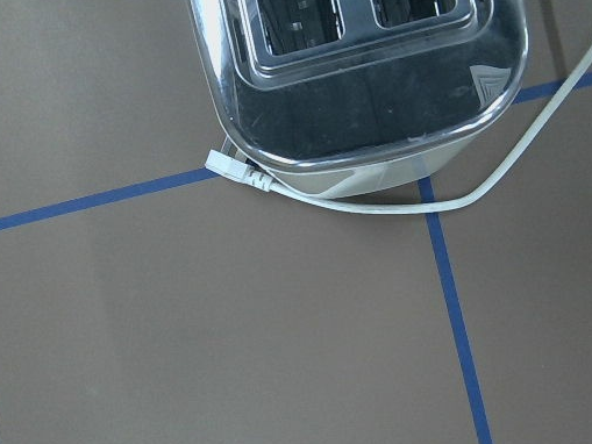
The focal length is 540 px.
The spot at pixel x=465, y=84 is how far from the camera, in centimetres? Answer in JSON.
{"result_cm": 24.4}
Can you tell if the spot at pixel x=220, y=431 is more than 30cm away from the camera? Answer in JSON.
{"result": true}
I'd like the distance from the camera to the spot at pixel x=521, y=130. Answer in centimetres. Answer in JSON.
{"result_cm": 41.6}
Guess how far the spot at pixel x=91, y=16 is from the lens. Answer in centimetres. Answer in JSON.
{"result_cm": 46.0}
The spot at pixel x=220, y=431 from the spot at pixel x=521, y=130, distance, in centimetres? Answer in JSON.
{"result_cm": 33.6}
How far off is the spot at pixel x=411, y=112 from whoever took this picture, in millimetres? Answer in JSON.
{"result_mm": 246}
